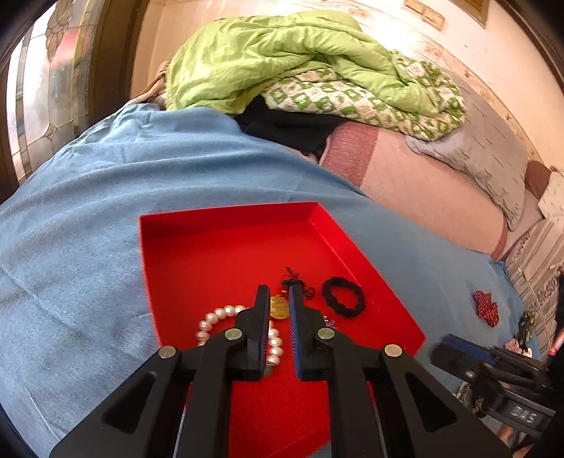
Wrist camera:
1. What's the camera depth reading for the point at <276, 194> in inches?
13.2 inches.
2. Measure the point at <263, 59> to the point at <202, 103>, straight line. (Unit: inches)
6.9 inches.
3. how far between the point at <285, 160> and the point at <201, 261>
(Unit: inches)
11.2 inches.
4. Checking: how far is the point at <276, 194> from the point at <128, 338> in inches?
11.0 inches.
5. Check: the point at <128, 338> nearer than 9.6 inches to camera?
Yes.
6. Is the point at <263, 59> more than 10 inches from where the picture was taken?
Yes.
7. Which has the lower depth value, the point at <202, 103> or the point at <312, 288>?
The point at <312, 288>.
